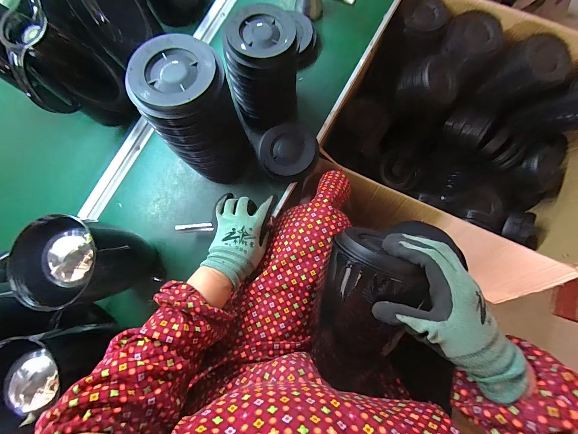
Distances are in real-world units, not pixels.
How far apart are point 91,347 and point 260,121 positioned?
0.498m

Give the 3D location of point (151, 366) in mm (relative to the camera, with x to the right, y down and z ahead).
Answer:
(-146, 158, 277)

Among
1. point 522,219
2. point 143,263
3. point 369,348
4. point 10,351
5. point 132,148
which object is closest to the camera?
point 369,348

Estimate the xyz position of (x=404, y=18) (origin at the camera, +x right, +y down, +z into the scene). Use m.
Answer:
(0.270, -0.464, 0.612)

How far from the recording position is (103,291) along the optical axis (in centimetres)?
50.4

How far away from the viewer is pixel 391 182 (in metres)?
0.789

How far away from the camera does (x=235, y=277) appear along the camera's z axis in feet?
1.246

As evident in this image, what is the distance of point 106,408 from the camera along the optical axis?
0.252 meters

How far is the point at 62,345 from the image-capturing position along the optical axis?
14.71 inches

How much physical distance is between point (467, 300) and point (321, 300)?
16.0cm

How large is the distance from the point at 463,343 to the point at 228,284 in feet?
0.938

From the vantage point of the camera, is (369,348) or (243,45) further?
(243,45)

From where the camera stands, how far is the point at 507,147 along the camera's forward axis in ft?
2.091

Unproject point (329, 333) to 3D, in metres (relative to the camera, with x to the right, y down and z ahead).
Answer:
(0.053, 0.151, 0.338)

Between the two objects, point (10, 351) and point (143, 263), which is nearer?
point (10, 351)

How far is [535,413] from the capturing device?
0.230 meters

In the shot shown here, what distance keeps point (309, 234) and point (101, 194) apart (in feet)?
1.542

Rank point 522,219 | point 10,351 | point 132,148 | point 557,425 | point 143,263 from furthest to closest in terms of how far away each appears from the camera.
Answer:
point 522,219, point 132,148, point 143,263, point 10,351, point 557,425

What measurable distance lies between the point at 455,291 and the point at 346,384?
19.0 cm

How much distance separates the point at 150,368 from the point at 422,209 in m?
0.525

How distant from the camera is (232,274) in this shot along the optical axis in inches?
14.84

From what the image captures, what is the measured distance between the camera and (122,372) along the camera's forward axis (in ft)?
0.877

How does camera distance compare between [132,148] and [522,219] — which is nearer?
[132,148]
